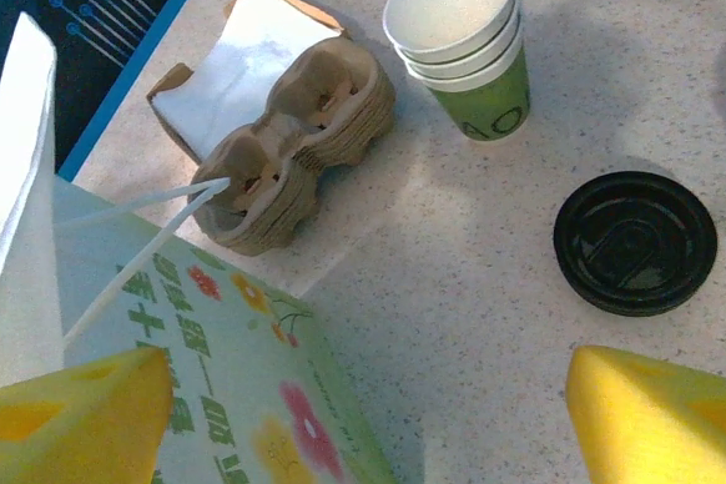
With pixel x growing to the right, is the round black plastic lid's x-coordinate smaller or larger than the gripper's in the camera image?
Larger
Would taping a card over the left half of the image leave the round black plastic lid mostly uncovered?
Yes
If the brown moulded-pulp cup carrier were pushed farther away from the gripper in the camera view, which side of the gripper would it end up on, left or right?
Left
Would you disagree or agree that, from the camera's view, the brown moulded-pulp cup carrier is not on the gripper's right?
Agree
